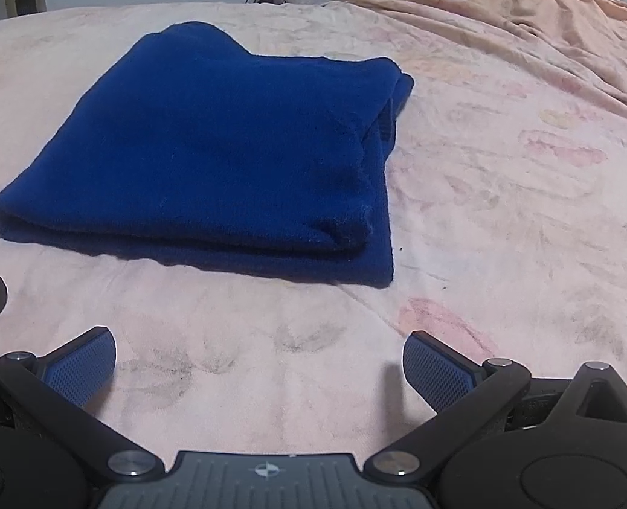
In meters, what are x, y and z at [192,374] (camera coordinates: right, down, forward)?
(-0.044, 0.045, 0.160)

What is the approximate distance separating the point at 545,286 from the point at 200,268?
0.169 m

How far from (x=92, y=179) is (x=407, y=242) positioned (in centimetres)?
16.8

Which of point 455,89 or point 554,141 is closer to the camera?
point 554,141

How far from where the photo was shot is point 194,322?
17.9 centimetres

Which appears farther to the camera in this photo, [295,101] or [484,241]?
[295,101]

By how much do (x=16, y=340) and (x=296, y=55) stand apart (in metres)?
0.413

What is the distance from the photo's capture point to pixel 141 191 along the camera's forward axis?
0.213 metres

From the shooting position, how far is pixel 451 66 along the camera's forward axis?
0.466m

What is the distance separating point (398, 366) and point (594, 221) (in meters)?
0.180

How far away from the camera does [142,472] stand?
0.056 metres

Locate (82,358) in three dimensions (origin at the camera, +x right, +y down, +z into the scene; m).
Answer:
(-0.060, 0.028, 0.105)

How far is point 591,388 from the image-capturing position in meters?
0.079

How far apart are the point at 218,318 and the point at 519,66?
49.3 centimetres

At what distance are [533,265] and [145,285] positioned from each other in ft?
0.627

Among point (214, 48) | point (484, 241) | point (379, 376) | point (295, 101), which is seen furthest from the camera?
point (214, 48)

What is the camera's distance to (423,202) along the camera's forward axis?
25.7 centimetres

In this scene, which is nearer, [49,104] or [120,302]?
[120,302]

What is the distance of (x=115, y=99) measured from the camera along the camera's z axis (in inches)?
10.20

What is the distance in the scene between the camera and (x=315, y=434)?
0.483ft

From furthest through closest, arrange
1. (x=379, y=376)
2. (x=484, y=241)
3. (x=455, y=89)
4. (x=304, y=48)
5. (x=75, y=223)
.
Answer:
(x=304, y=48) > (x=455, y=89) > (x=484, y=241) > (x=75, y=223) > (x=379, y=376)

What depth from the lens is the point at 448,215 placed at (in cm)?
24.8

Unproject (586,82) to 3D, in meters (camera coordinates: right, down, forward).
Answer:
(0.325, -0.191, 0.428)
